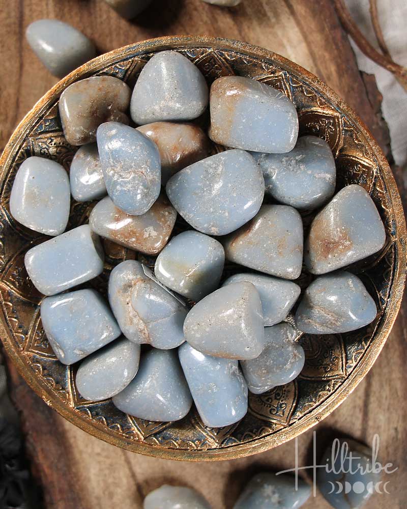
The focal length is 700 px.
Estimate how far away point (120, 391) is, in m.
0.211
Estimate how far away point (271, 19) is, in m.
0.235
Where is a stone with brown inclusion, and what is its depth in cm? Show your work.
Location: (135, 226)
Endpoints: (89, 221), (172, 228)
Size in the image = sqrt((172 - 89)^2 + (228 - 221)^2) = 83 px
True size ≈ 2.5 cm
Depth = focal length * true size / size in the image = 700 * 2.5 / 83 = 21.1 cm
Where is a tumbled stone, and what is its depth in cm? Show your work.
Location: (217, 192)
Endpoints: (174, 206), (262, 177)
Size in the image = sqrt((262 - 174)^2 + (206 - 177)^2) = 93 px
True size ≈ 2.7 cm
Depth = focal length * true size / size in the image = 700 * 2.7 / 93 = 20.3 cm
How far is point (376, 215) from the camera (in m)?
0.206
